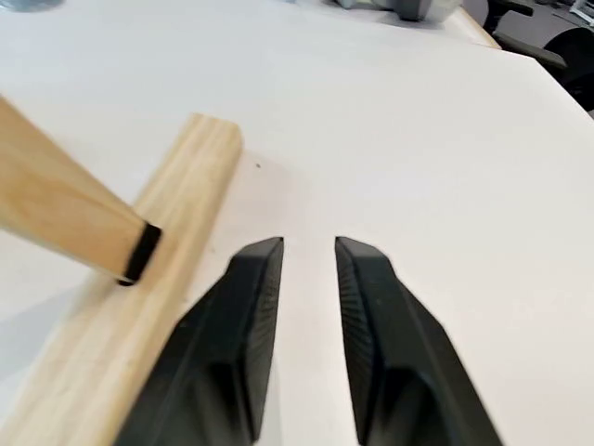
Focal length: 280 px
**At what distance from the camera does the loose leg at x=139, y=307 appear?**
It's about 11.6 cm away.

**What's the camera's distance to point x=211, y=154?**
Point x=211, y=154 sits about 17.0 cm away.

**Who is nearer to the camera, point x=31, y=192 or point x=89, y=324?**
Point x=31, y=192 sits closer.

